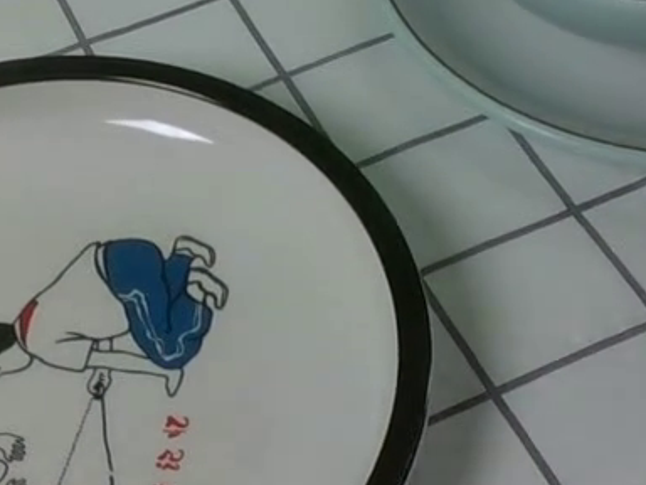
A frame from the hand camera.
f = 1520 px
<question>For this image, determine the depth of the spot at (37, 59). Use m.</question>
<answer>0.41 metres</answer>
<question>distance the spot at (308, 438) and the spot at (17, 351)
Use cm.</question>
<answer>8 centimetres</answer>
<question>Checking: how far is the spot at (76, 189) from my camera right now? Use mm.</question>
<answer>406 millimetres</answer>
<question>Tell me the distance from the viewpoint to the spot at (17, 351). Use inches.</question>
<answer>15 inches</answer>
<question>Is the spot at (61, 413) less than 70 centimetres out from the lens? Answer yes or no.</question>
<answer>yes</answer>
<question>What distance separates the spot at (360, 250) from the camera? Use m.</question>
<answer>0.38 metres</answer>
